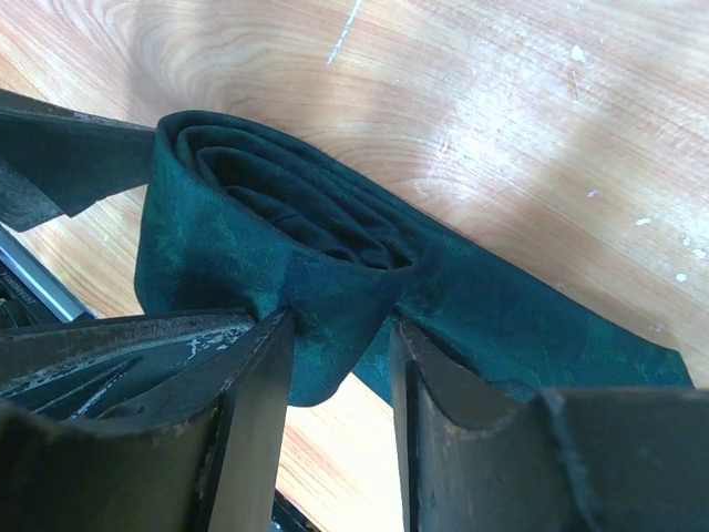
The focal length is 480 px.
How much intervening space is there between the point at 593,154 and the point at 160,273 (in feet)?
0.436

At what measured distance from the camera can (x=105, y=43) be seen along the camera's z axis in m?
0.209

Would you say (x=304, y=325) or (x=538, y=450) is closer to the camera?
(x=538, y=450)

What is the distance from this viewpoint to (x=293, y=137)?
0.554 feet

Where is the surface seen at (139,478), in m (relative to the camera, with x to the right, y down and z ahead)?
(-0.023, 0.023, 0.051)

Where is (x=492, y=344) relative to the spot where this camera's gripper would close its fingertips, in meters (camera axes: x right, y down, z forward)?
(0.048, 0.007, 0.000)

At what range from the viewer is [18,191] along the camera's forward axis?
17.2cm

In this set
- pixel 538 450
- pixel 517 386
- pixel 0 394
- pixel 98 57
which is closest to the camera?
pixel 538 450

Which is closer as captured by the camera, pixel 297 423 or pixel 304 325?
pixel 304 325

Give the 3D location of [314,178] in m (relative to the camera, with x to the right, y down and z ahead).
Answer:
(-0.014, -0.029, 0.161)

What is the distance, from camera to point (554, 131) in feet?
0.427

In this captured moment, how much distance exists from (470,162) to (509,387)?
0.072 m

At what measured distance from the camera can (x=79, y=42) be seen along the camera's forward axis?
0.713ft

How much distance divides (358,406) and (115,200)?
0.520 feet

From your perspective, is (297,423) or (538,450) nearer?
(538,450)

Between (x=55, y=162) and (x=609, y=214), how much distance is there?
182 millimetres

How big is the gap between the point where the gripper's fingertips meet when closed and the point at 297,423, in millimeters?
97

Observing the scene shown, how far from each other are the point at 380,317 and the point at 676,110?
95mm

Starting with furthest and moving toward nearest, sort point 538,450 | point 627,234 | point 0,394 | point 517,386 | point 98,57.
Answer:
point 98,57, point 517,386, point 627,234, point 0,394, point 538,450

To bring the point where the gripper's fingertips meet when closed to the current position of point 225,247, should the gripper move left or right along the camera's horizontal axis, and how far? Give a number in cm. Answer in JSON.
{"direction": "left", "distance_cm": 3.2}

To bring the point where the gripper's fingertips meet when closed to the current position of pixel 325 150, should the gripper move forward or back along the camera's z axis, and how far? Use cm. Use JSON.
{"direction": "forward", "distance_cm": 2.0}

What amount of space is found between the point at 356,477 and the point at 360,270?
0.126 meters

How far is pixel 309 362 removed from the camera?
0.484 ft

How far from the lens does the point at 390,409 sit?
19.3cm

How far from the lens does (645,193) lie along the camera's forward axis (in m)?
0.124

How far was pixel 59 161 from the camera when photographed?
6.61 inches

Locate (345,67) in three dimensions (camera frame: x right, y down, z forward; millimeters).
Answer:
(-3, -65, 155)
